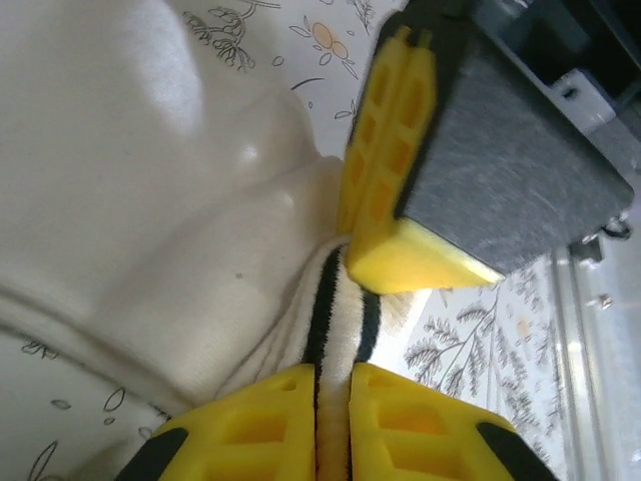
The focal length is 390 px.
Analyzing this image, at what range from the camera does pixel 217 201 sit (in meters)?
0.112

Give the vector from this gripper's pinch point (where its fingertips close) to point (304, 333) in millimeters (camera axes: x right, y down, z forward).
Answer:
(-7, -11, 5)

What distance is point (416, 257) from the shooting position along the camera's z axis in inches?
3.55

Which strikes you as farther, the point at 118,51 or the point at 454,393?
the point at 454,393

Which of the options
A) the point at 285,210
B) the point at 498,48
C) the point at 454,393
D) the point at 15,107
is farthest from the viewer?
the point at 454,393

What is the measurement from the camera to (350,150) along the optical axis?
120 millimetres

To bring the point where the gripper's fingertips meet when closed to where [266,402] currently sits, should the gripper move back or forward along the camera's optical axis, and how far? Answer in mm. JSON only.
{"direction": "back", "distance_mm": 21}

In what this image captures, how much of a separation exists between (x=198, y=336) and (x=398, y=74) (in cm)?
8.0

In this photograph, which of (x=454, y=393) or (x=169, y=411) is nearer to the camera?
(x=169, y=411)

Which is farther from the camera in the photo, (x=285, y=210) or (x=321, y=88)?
(x=321, y=88)

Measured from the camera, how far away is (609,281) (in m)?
0.317

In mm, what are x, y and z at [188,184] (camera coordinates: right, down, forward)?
(-38, -16, 108)

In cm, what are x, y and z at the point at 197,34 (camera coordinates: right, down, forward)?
(-4.1, -6.7, 12.6)

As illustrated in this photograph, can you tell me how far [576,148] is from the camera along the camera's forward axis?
3.04 inches

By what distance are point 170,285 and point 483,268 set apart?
0.076 meters

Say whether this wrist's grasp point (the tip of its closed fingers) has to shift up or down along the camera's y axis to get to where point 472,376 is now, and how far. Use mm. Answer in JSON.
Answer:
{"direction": "down", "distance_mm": 23}

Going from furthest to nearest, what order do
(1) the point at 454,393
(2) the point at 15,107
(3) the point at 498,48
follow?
(1) the point at 454,393 > (2) the point at 15,107 > (3) the point at 498,48

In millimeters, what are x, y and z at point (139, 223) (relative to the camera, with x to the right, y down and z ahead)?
(-46, -4, 96)

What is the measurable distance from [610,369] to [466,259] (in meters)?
0.252

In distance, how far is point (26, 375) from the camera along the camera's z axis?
75mm

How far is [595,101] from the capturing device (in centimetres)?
7.8

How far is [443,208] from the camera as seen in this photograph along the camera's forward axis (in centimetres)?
8.1

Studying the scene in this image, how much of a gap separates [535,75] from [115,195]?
96mm

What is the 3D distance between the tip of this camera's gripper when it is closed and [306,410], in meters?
0.023

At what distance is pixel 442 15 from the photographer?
0.249 ft

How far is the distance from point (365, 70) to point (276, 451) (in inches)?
6.58
